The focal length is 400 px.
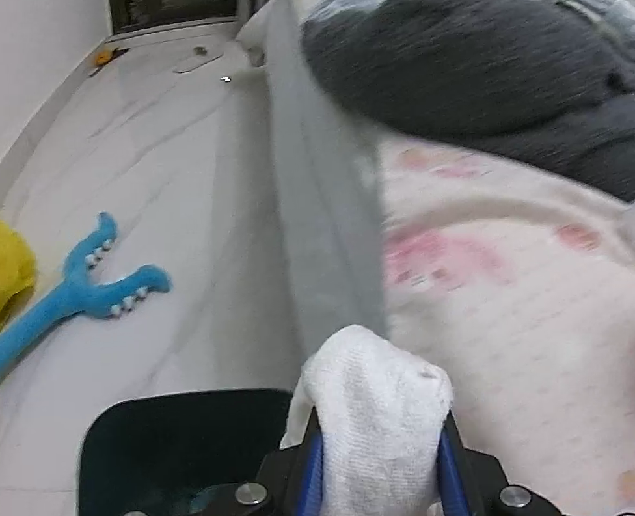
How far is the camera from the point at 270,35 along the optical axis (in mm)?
942

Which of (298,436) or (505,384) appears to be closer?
(298,436)

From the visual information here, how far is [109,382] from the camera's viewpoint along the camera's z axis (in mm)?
594

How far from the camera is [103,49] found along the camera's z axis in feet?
5.376

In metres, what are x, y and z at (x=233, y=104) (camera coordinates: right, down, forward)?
(-0.280, -0.499, 1.214)

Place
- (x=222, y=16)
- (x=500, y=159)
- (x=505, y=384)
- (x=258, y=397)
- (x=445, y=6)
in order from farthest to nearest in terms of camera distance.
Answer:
(x=222, y=16) > (x=258, y=397) > (x=500, y=159) > (x=445, y=6) > (x=505, y=384)

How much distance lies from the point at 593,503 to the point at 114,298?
0.739 m

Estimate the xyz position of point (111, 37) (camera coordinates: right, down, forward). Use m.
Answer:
(-1.142, -1.212, 1.709)

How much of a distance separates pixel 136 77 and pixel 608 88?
1.670m

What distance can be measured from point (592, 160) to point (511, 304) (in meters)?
0.139

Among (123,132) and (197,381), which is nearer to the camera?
(197,381)

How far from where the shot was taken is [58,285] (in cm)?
66.8

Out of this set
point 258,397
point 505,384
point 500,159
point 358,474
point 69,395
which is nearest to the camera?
point 358,474

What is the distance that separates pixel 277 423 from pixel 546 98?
343 mm

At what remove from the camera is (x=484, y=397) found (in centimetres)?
15.0

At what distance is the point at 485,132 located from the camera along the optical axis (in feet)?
0.793

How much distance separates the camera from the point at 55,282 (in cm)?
73.2

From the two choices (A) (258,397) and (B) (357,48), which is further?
(A) (258,397)

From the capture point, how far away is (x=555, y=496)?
114 millimetres

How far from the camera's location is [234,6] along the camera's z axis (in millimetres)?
1797

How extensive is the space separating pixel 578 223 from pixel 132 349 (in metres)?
0.672

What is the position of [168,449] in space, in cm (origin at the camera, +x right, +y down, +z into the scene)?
(-16.3, 19.0, 36.3)

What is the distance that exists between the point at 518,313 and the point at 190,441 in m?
0.339
